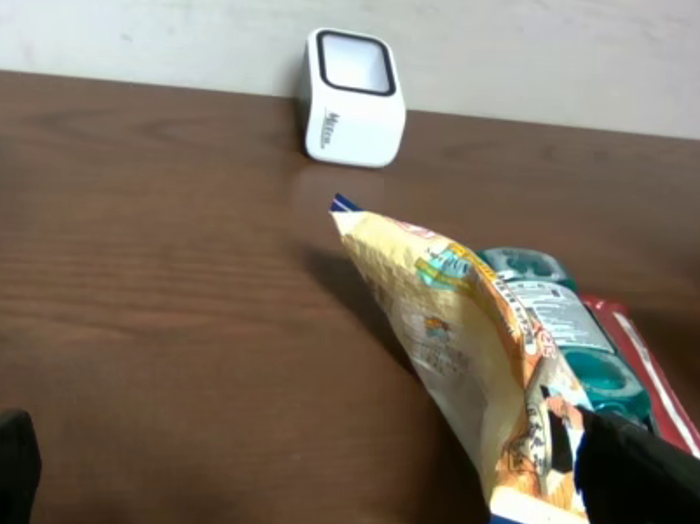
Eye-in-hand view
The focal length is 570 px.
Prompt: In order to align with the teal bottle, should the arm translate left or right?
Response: right

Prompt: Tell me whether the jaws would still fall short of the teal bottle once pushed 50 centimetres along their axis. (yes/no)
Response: no

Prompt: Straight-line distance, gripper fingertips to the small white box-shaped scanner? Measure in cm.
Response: 43.1 centimetres

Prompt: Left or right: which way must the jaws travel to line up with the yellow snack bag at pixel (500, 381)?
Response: right

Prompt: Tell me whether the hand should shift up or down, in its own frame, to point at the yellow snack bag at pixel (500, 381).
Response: down

